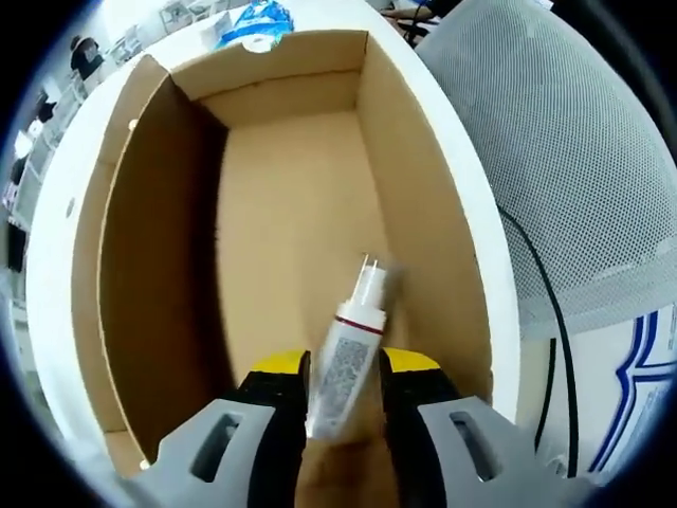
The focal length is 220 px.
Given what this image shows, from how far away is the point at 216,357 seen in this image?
4.91 inches

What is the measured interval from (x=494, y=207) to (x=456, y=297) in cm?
14.9

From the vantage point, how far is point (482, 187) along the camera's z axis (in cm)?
18.1

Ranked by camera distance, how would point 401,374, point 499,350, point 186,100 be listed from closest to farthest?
1. point 401,374
2. point 186,100
3. point 499,350

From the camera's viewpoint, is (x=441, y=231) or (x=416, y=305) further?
(x=416, y=305)

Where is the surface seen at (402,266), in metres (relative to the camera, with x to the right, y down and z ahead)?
(0.035, 0.009, 0.138)

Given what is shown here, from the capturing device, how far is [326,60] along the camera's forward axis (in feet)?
0.40

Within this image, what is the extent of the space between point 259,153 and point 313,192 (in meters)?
0.06

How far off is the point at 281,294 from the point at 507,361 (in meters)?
0.20

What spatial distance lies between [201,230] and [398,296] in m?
0.15

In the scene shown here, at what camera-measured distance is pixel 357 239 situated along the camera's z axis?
0.15 meters

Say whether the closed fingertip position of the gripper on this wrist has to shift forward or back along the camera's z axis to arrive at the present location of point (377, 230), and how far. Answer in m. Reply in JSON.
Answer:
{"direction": "forward", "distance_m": 0.034}

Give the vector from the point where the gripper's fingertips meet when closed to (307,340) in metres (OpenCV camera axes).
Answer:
(-0.023, 0.008, 0.012)

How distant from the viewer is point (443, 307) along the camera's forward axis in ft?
0.30

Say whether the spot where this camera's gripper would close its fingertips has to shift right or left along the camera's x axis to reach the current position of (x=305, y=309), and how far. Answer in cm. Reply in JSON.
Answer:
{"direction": "left", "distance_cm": 2.4}

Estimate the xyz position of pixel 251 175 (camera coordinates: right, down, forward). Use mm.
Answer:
(-76, -60, 159)

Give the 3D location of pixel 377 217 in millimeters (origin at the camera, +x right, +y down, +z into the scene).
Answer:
(22, -25, 161)

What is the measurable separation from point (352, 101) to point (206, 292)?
19.8 centimetres

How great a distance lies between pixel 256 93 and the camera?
13.6 centimetres

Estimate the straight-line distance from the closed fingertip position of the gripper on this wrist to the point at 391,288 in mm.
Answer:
48

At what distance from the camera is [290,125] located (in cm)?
17.3

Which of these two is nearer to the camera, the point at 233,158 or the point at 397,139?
the point at 397,139

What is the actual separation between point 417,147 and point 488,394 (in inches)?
4.27

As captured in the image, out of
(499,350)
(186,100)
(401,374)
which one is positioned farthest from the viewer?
(499,350)

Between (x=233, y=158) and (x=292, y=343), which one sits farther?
(x=233, y=158)

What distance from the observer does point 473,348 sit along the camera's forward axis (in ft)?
0.23

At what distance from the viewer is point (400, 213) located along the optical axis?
0.13m
